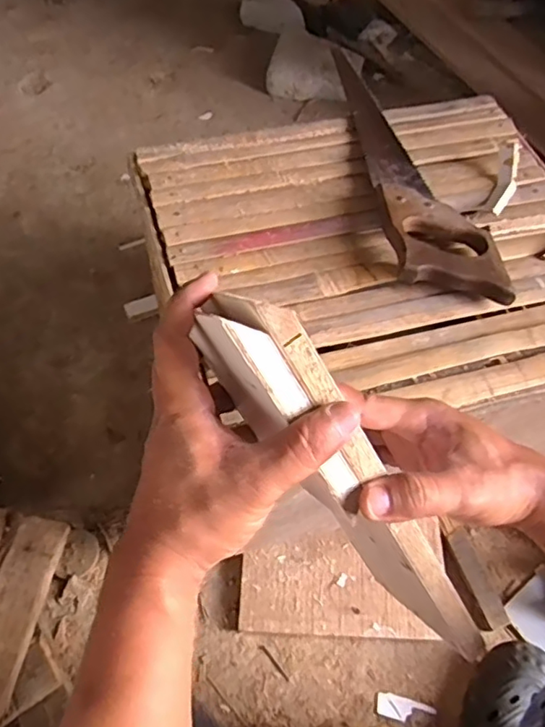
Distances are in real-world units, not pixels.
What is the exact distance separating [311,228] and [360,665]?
1.748ft

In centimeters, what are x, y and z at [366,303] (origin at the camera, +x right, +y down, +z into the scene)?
(8.2, -5.2, 50.3)

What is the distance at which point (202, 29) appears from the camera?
4.738ft

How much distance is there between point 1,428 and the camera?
0.851 metres

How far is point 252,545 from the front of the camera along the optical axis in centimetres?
75.3

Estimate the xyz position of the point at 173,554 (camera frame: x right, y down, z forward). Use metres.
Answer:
(-0.044, 0.085, 0.257)

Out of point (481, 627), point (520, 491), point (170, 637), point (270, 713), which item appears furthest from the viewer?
point (481, 627)

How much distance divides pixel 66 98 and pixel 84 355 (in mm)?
700

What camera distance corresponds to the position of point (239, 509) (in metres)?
0.258

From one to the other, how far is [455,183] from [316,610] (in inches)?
20.85

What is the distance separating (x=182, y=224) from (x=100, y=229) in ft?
1.917

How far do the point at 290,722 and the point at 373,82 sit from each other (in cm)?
130.1

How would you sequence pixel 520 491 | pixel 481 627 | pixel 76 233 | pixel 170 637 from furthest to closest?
pixel 76 233, pixel 481 627, pixel 520 491, pixel 170 637

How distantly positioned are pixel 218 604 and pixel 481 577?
342 mm

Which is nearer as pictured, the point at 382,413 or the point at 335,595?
the point at 382,413

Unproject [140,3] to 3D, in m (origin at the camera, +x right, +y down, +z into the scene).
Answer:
(-0.345, -0.942, 1.507)

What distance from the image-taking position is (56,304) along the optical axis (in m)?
0.976

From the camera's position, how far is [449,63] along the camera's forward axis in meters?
1.483

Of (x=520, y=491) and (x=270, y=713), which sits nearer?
(x=520, y=491)

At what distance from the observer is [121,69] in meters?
1.337

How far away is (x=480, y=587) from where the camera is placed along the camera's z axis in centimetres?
74.6

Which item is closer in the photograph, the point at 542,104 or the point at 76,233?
the point at 76,233

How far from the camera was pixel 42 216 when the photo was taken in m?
1.080
